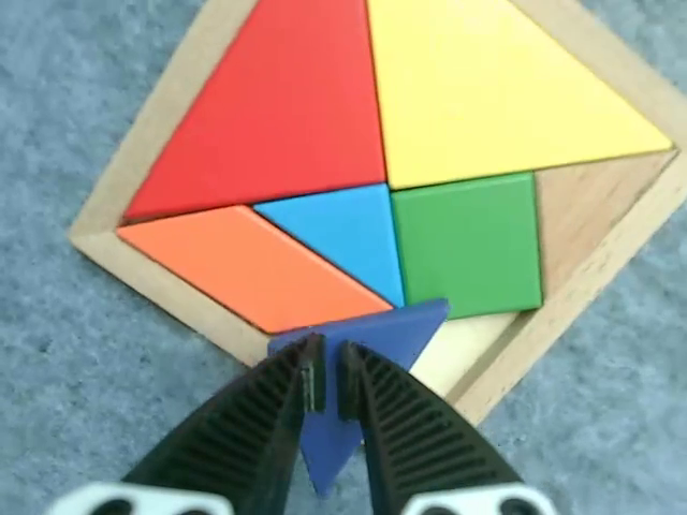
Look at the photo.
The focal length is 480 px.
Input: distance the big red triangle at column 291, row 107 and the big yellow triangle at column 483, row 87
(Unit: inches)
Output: 1.8
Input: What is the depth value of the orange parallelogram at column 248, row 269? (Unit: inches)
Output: 5.0
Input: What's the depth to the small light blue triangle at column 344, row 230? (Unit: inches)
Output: 4.8
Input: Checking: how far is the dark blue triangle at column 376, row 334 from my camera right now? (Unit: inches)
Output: 5.0
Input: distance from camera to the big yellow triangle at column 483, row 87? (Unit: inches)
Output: 4.5
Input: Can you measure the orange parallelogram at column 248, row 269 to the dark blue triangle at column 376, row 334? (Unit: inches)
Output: 1.5
